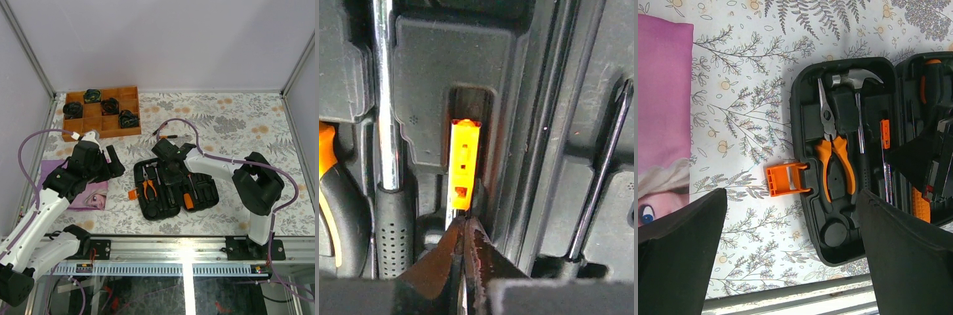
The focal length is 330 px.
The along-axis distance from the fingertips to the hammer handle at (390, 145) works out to 0.017 meters.
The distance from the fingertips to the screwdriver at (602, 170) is 0.062 meters.
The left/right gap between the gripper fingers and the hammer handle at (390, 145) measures 0.031 meters to the left.
